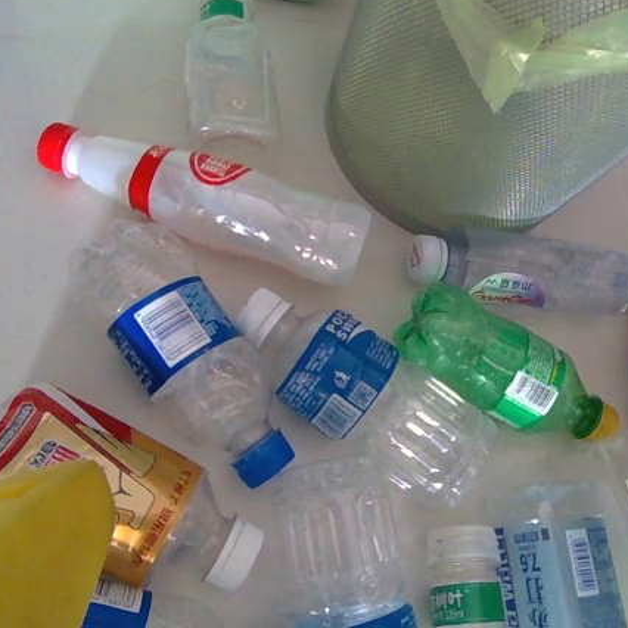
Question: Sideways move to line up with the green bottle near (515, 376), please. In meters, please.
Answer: 0.07 m to the right.

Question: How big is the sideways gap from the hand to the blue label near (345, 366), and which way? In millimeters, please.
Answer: 26 mm to the left.

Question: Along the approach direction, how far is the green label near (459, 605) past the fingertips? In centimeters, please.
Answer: ~13 cm.

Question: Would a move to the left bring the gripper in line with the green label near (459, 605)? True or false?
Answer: False.

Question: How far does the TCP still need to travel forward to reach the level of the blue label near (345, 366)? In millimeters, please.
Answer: ~186 mm.

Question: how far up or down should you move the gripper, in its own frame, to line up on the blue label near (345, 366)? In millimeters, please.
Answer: 105 mm down.

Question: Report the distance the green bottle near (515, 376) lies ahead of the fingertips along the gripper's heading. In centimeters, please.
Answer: ~22 cm.

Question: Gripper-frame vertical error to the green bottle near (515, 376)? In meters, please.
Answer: 0.14 m down.

